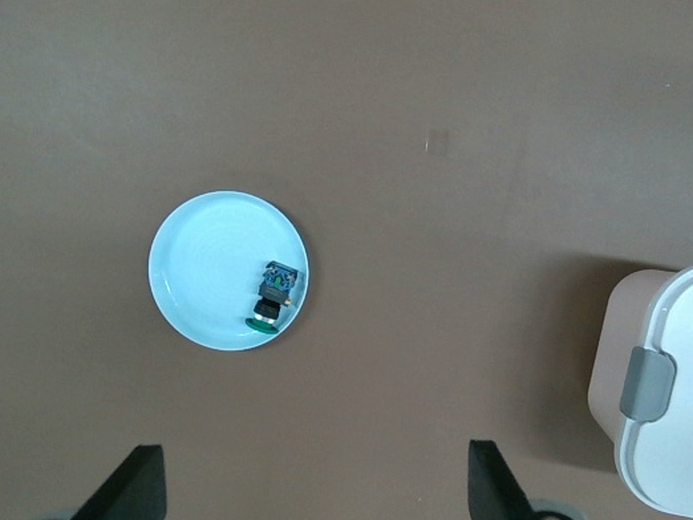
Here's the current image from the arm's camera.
is the camera less than 100 cm away from the pale blue plate located at x=203, y=258
Return a boolean.
true
Looking at this photo, what's the depth of pixel x=263, y=321? (in centimeters)
~59.0 cm
Estimate how far from the lens pixel x=217, y=435 is. (in centimeters)
~63.4 cm
what is distance of pixel x=647, y=68 to the camera
(in centimeters)
~56.3 cm
How far is the pale blue plate located at x=203, y=258 away from pixel x=410, y=170? (in centimeters)
~26.1 cm
